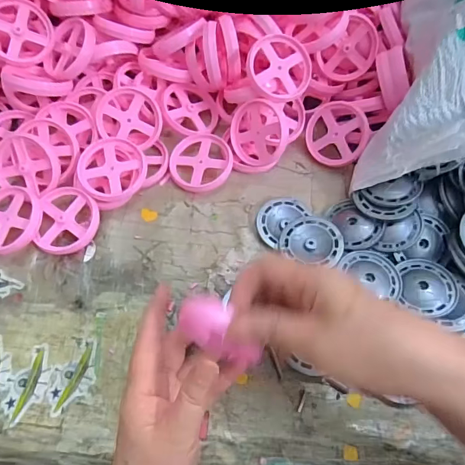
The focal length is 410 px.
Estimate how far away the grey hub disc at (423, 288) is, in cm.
36.0
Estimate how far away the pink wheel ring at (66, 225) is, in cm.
37.9
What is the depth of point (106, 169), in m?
0.39
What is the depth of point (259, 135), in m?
0.40
